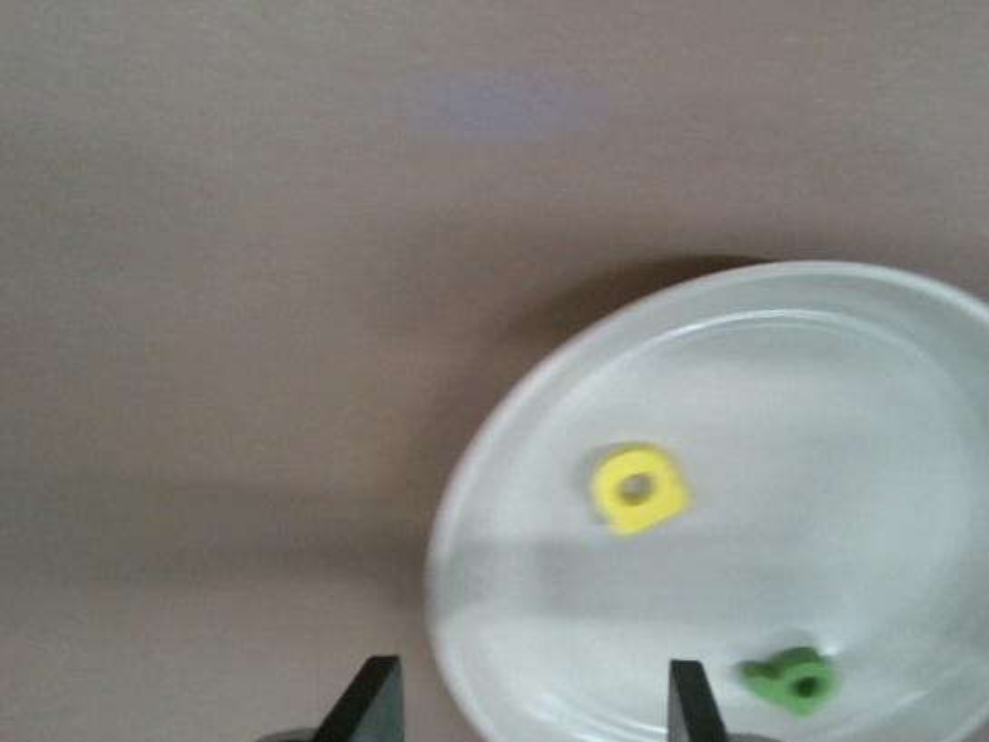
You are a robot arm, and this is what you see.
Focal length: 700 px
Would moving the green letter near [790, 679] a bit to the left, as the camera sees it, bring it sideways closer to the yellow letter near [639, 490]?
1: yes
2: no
1
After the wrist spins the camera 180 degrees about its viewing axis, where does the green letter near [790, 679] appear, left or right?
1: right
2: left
2
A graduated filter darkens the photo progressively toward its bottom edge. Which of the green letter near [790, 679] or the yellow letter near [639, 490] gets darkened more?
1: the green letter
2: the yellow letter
1
